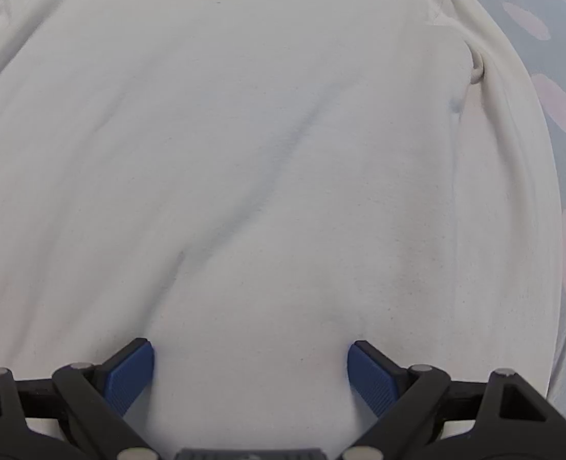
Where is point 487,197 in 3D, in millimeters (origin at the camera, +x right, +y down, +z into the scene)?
(118, -20, 199)

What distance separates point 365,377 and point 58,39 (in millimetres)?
278

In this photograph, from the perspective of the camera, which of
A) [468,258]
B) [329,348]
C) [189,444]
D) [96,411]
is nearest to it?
[96,411]

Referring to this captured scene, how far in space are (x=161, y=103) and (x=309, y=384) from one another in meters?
0.161

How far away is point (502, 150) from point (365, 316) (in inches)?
6.06

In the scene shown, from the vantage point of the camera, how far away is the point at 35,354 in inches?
5.30

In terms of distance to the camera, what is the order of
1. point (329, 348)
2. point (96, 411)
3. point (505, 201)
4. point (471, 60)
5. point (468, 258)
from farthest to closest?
point (471, 60), point (505, 201), point (468, 258), point (329, 348), point (96, 411)

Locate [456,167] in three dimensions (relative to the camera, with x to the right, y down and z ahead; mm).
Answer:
(101, -37, 205)

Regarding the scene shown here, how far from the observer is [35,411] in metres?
0.072

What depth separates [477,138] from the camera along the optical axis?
8.68 inches

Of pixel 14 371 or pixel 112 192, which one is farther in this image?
pixel 112 192

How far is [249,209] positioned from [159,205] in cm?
4.2

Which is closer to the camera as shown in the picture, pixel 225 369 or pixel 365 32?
pixel 225 369

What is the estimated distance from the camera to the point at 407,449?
0.203ft

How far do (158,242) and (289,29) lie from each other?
6.80 inches

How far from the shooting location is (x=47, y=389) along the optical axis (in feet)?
0.246

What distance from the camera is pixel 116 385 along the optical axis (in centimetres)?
9.3

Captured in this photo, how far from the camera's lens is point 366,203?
0.185m

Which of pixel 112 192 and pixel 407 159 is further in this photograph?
pixel 407 159

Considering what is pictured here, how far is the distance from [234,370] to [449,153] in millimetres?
167

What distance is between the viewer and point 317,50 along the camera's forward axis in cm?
23.2

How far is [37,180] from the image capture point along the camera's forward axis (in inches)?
6.58

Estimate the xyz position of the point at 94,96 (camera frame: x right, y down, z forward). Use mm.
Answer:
(-106, -79, 194)
